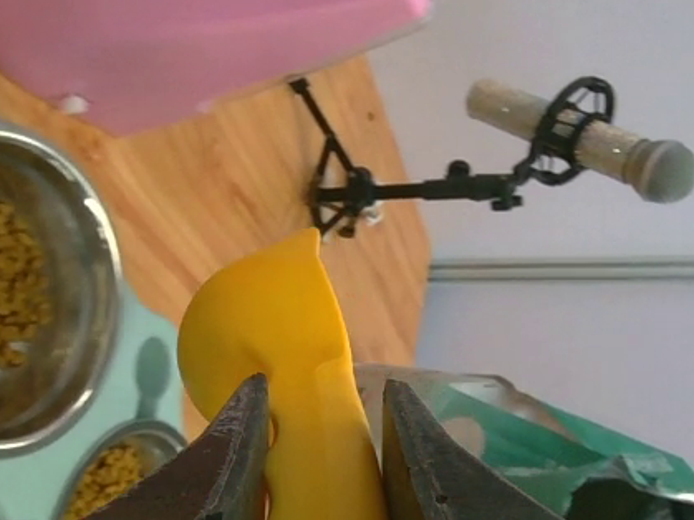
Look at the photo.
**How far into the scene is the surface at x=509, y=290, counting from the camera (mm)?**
1151 millimetres

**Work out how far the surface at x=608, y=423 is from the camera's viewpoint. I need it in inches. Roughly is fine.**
39 inches

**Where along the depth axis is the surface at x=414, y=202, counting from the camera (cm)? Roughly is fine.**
107 centimetres

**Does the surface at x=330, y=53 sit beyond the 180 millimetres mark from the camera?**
Yep

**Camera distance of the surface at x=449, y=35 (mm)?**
832 millimetres

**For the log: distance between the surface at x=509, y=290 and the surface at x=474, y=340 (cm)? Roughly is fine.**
10 centimetres

